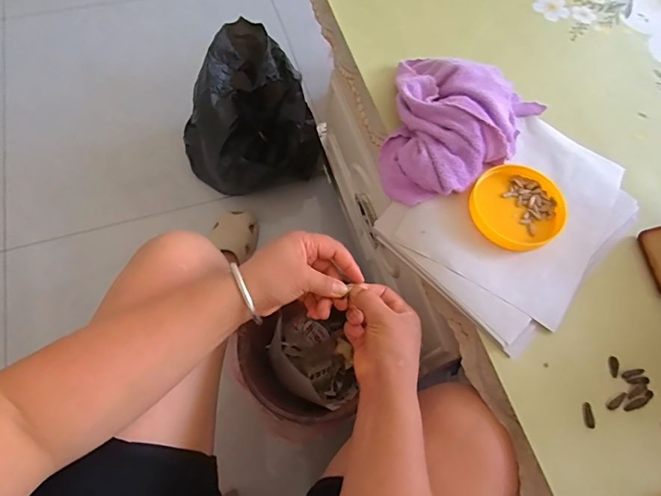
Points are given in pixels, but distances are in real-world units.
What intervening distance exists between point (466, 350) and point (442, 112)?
0.845 ft

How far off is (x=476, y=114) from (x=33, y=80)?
4.483ft

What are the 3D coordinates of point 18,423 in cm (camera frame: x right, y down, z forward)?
(-23.2, 13.1, 30.9)

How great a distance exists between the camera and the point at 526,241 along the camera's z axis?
0.441 metres

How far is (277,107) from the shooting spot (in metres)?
0.907

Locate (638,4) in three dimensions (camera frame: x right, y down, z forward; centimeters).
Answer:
(47.1, -37.4, 63.7)

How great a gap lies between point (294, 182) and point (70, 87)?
2.760ft

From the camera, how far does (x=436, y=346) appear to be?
0.615 m

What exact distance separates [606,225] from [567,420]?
8.55 inches

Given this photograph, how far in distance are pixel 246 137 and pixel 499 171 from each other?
2.090 feet

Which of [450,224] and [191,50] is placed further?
[191,50]

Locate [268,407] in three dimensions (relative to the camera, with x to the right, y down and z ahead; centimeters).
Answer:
(-8.9, 22.7, 59.2)

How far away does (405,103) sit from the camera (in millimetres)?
476

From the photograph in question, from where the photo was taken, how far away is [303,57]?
4.542ft

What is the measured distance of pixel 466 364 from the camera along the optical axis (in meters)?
0.436

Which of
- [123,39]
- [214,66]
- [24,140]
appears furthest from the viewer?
[123,39]

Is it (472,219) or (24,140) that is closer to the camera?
(472,219)

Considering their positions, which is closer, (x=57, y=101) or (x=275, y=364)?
(x=275, y=364)

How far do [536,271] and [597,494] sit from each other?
20.1 centimetres

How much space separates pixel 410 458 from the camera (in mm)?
335

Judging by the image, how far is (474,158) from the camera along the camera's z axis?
45.0cm

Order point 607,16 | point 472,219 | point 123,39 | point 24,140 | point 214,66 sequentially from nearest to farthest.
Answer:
1. point 472,219
2. point 607,16
3. point 214,66
4. point 24,140
5. point 123,39

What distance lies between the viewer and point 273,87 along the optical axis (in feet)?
2.979
